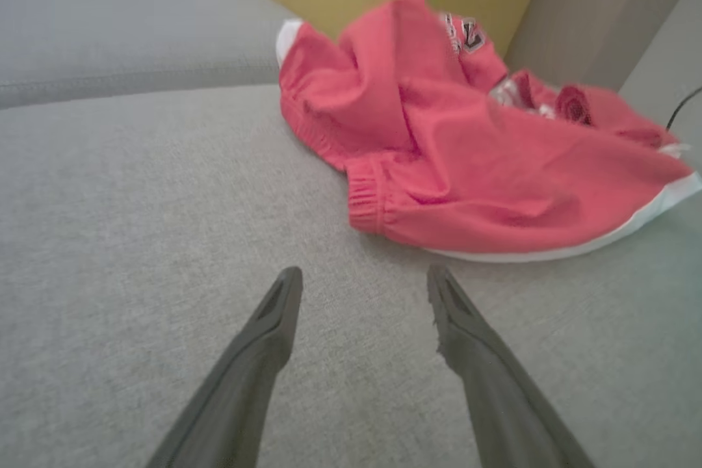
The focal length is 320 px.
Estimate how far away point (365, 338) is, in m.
0.139
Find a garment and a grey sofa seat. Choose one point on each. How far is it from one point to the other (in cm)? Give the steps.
Garment: at (487, 182), depth ≈ 17.6 cm
Grey sofa seat: at (138, 203), depth ≈ 16.6 cm
Gap across the image ≈ 18.9 cm
Depth gap = 17.6 − 16.6 = 1.0 cm
Total distance = √(gap across the image² + depth gap²) = √(18.9² + 1.0²) = 18.9 cm
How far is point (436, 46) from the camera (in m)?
0.217
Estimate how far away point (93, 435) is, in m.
0.099
